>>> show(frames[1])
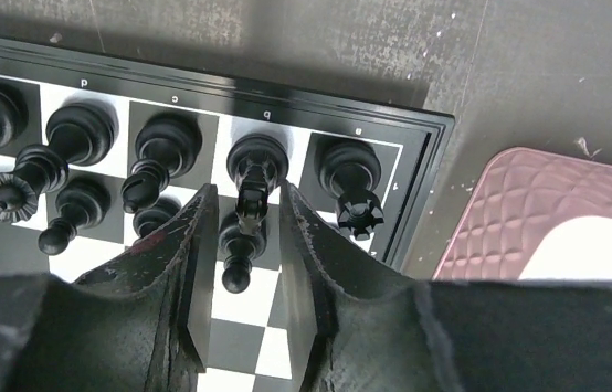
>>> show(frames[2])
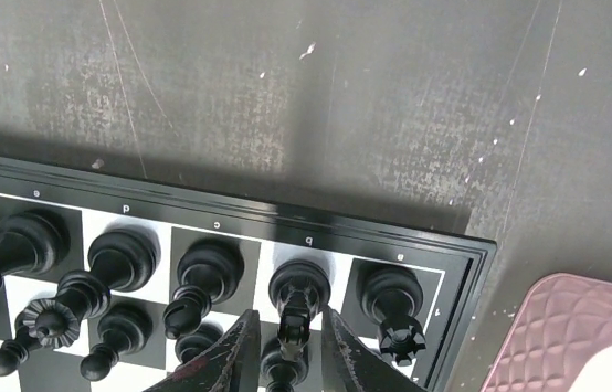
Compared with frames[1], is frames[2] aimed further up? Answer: yes
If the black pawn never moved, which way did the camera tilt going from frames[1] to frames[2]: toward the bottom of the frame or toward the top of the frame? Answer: toward the top of the frame
